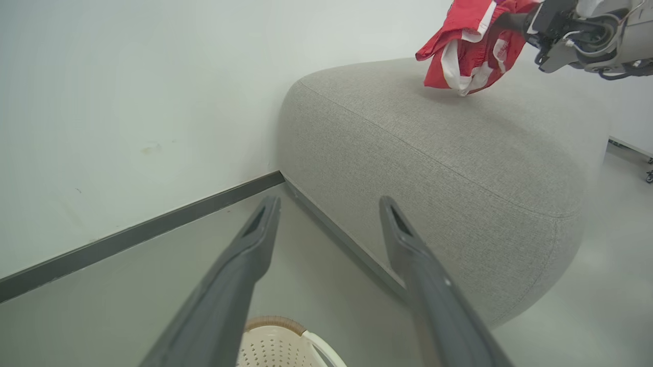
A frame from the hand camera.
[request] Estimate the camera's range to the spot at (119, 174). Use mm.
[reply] 427 mm
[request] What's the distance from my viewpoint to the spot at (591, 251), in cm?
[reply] 62.0 cm
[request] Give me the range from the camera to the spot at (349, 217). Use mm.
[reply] 447 mm
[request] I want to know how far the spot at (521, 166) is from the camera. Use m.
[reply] 0.307 m
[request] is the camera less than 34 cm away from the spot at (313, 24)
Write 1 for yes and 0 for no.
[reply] 0
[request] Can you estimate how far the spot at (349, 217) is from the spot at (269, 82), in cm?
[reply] 33.5 cm
